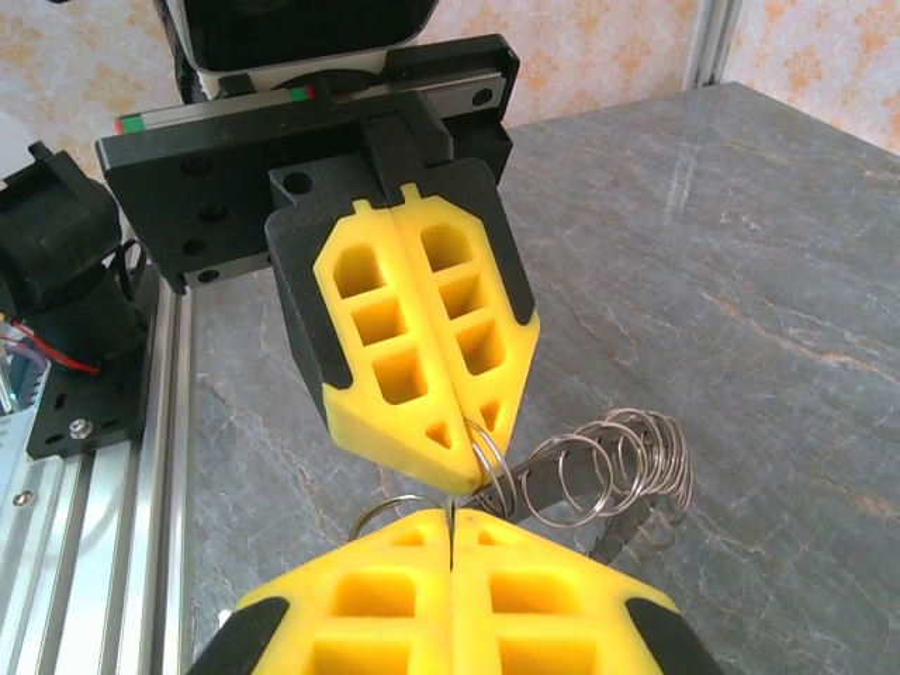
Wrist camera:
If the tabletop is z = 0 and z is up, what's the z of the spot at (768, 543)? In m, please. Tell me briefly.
Its height is 0.000 metres.

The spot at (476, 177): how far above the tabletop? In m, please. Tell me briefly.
Its height is 0.223 metres.

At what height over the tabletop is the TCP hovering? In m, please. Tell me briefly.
The tips are 0.196 metres up.

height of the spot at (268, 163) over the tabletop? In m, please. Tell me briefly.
It's 0.232 metres up.

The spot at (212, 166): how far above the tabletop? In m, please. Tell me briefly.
It's 0.234 metres up.

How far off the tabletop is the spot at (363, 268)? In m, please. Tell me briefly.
Its height is 0.214 metres.

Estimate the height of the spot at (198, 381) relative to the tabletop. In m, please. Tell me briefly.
Its height is 0.000 metres.

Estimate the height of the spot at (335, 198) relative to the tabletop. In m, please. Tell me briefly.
It's 0.226 metres up.

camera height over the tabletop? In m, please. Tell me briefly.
It's 0.286 metres up.

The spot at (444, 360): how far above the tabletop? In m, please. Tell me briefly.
Its height is 0.199 metres.

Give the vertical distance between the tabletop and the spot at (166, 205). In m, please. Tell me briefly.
It's 0.228 metres up.

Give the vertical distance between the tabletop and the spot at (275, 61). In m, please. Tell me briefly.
It's 0.247 metres up.

